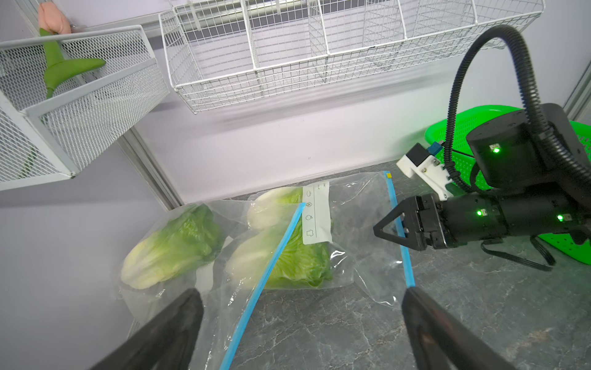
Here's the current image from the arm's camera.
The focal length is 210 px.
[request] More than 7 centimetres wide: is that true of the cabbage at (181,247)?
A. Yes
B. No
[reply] A
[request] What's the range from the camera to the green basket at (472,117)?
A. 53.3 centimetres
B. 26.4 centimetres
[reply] A
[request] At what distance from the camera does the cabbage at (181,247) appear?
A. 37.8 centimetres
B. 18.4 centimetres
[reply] A
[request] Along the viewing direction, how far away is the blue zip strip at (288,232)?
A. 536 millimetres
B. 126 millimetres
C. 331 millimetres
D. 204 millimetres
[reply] C
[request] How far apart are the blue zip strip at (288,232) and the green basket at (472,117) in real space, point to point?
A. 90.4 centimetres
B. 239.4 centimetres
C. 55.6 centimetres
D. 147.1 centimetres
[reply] C
